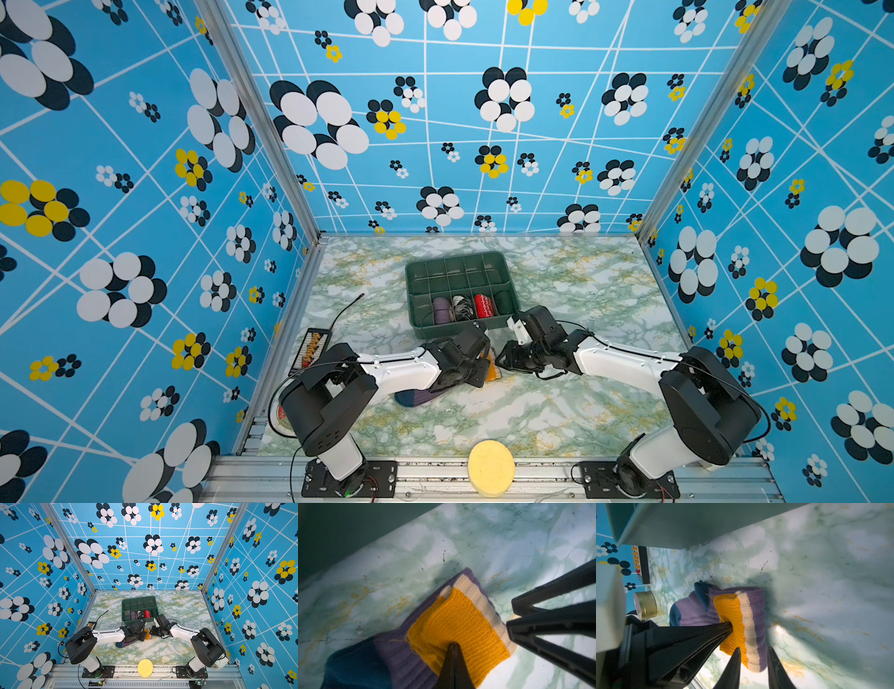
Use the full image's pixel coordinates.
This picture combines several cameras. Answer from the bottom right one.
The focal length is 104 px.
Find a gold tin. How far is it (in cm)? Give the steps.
Position in the image: (645, 604)
Endpoints: (635, 607), (655, 602)
Span in the image = √((655 - 635)² + (607 - 602)²) = 21 px
Real span ≈ 7.1 cm
Depth = focal length × real span / span in the image = 104 × 7.1 / 21 = 35.2 cm
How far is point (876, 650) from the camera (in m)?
0.076
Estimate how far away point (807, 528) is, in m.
0.089
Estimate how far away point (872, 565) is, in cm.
7.2
